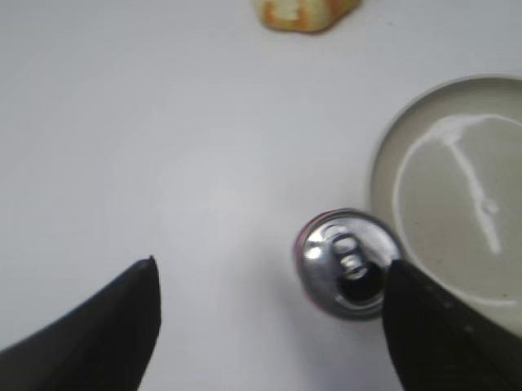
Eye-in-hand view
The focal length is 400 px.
Operator: Could you tell me how far to the left or right the plate at pixel [457, 204] is from the fingers? Report lengths in centimetres.
Robot: right 15.2
